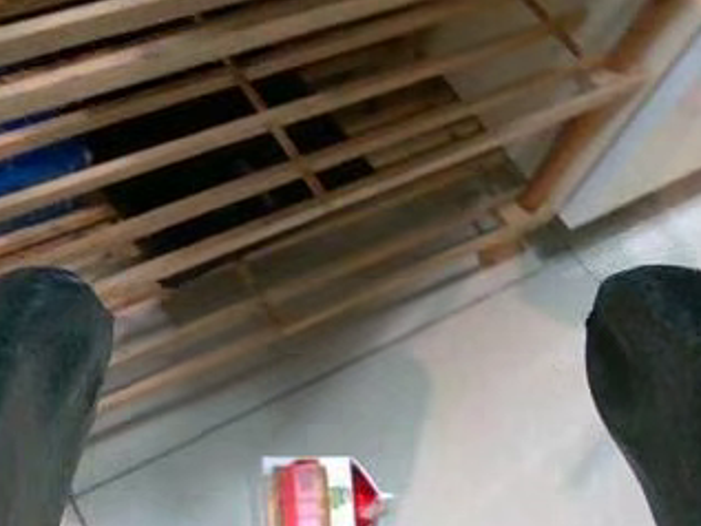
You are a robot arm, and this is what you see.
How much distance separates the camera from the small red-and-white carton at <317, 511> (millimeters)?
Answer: 699mm
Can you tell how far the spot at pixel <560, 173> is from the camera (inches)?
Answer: 32.0in
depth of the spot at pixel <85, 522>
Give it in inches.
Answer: 28.1in
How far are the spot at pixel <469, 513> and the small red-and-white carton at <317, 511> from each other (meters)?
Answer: 0.165m
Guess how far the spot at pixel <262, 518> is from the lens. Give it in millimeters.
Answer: 725mm
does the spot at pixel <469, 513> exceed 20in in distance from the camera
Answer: Yes
